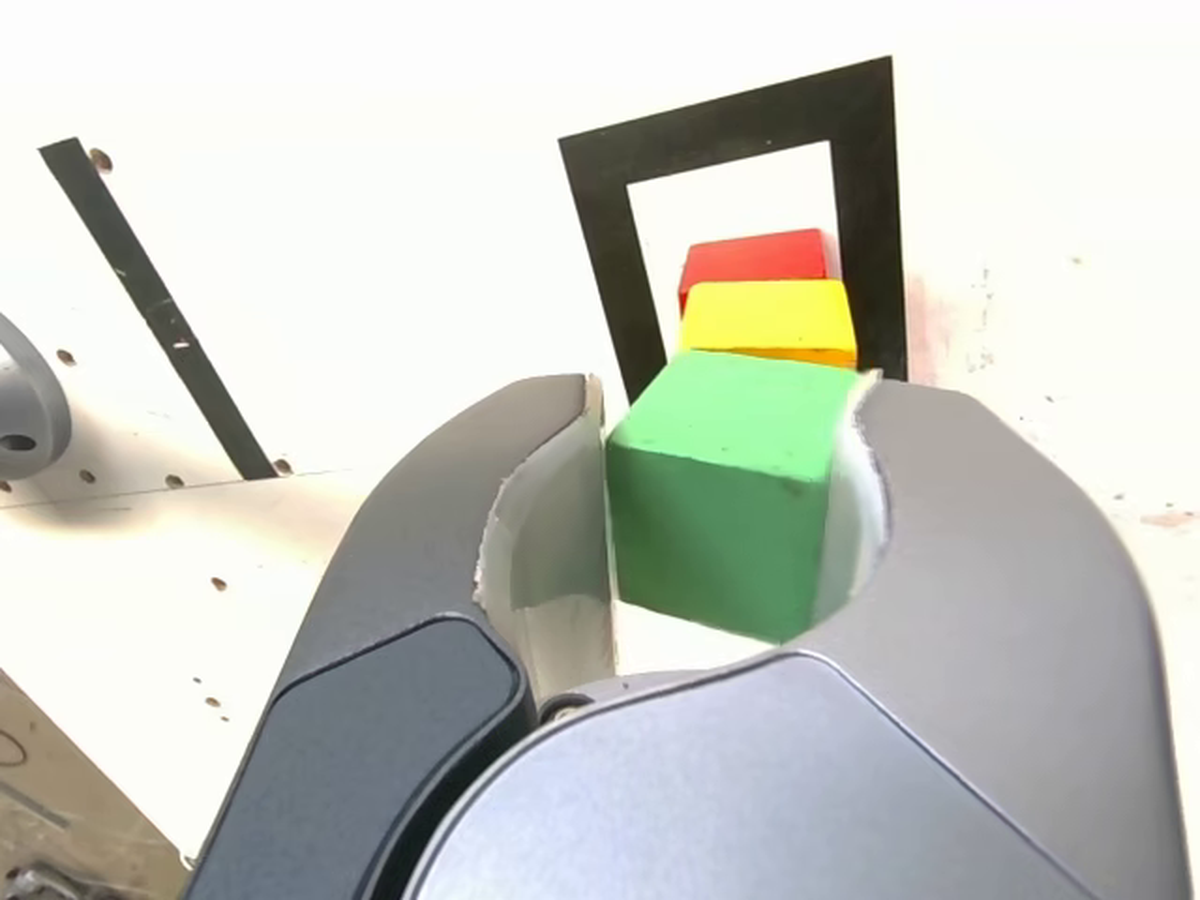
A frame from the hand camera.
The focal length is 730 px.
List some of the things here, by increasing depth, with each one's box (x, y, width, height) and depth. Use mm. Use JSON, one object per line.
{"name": "yellow block", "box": [681, 279, 176, 89], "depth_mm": 168}
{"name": "red block", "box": [679, 229, 148, 86], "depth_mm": 211}

